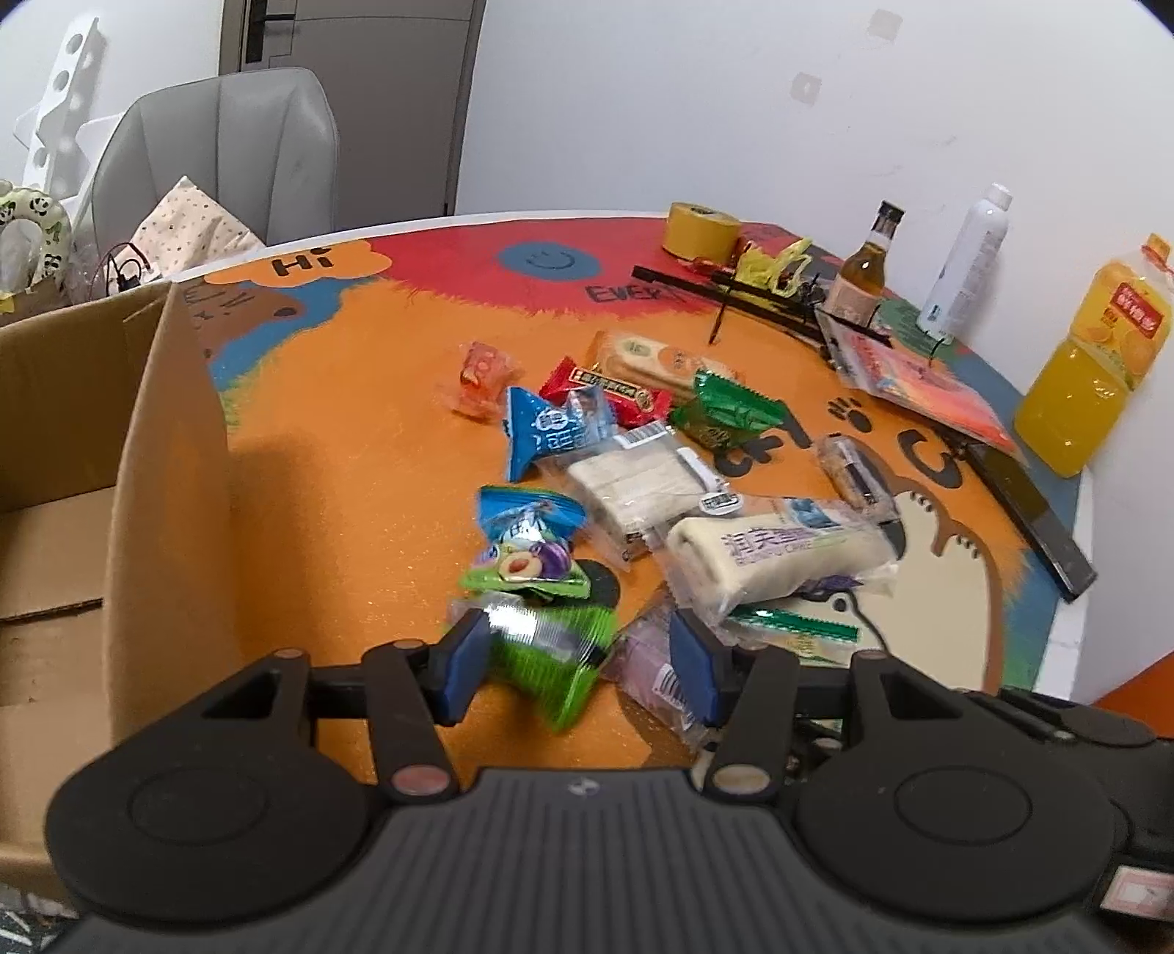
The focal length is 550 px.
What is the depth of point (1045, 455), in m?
0.44
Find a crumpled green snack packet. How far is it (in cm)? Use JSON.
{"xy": [547, 657], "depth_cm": 17.4}
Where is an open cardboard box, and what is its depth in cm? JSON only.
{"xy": [169, 478], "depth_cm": 13.2}
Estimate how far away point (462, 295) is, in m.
0.39
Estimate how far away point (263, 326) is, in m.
0.32
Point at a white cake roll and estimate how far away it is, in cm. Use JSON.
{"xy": [777, 557], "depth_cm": 20.5}
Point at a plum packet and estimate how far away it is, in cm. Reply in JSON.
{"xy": [525, 543], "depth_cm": 20.8}
